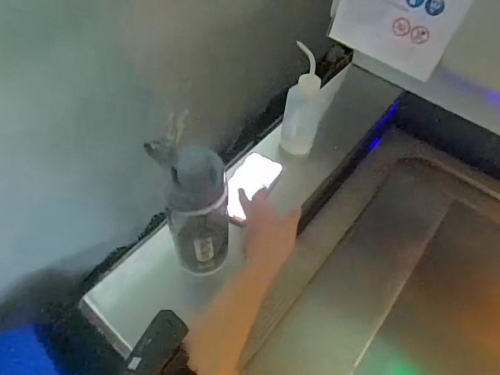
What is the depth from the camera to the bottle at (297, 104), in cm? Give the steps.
Edge pixels: (310, 50), (292, 154)
Real size parallel to the image plane ≈ 21.0 cm
Apparent size = √((310 − 292)² + (154 − 50)²) = 106 px
Focal length ≈ 350 px
Depth = focal length × real size ÷ apparent size = 350 × 21.0 ÷ 106 = 69.3 cm
